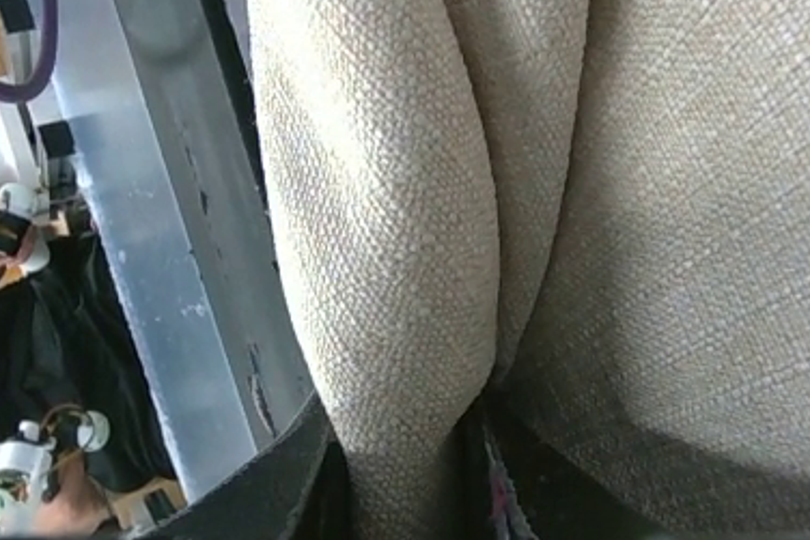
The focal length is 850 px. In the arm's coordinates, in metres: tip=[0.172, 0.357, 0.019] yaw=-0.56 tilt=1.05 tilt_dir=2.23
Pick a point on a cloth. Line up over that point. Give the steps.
Cloth: pixel (683, 76)
Where the gripper would land: (472, 364)
Error right in the image: about 0.042 m
Error up in the image: about 0.067 m
Image right, in the arm's axes = (cos(yaw), sin(yaw)) = (cos(-0.56), sin(-0.56)) = (0.847, -0.531)
Image up, in the arm's axes = (-sin(yaw), cos(yaw)) = (0.531, 0.847)
Move = error right * image right + error up * image up = 0.042 * (0.847, -0.531) + 0.067 * (0.531, 0.847) = (0.071, 0.034) m
Goal = tip + move = (0.172, 0.357) + (0.071, 0.034) = (0.243, 0.391) m
Length of the move = sqrt(0.071^2 + 0.034^2) = 0.079 m
Lined up already (within 0.02 m)? 0.079 >= 0.02, so no
